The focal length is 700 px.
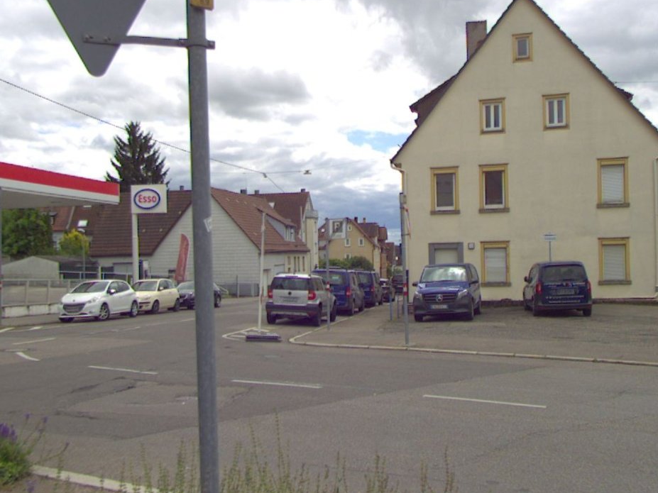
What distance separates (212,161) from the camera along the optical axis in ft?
9.07

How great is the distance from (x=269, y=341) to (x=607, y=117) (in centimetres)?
1910

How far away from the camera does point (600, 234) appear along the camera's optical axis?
28951 mm

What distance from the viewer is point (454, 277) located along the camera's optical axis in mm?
23255

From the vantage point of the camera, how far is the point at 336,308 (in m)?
25.1

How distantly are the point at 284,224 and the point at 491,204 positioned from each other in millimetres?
40667

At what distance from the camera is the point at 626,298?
2753 cm

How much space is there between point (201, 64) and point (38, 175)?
2807 centimetres

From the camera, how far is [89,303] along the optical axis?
2432cm

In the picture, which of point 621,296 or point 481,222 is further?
point 481,222

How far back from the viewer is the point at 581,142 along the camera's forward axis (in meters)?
29.0

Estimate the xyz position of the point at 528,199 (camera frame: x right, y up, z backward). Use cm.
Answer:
(811, 184, -2945)

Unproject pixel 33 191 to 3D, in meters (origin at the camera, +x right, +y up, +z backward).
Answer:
(-12.38, 2.21, -28.81)

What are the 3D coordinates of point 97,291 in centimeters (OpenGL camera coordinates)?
(-828, -155, -2474)

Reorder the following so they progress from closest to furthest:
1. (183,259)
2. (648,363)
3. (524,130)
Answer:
(648,363) → (524,130) → (183,259)

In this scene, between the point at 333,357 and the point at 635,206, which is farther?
the point at 635,206

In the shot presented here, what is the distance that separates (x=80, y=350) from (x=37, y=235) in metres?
53.4

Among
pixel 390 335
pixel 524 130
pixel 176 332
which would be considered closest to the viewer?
pixel 390 335

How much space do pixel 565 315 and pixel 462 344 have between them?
8286 millimetres

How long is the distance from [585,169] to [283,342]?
59.8 feet

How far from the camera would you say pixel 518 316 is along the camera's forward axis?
72.2 feet

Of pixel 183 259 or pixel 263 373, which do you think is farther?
pixel 183 259

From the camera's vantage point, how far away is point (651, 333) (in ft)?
53.7
